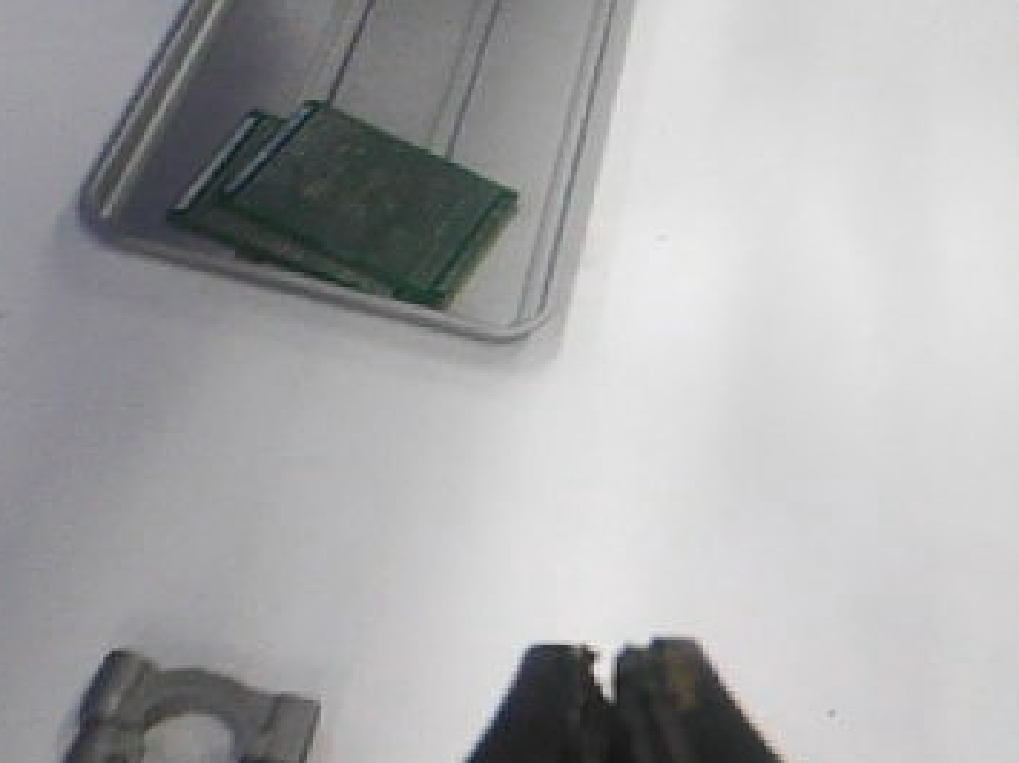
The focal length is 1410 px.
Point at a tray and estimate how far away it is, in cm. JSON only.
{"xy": [434, 4], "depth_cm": 52.4}
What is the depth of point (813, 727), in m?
0.382
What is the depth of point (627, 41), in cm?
54.0
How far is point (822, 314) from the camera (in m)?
0.477
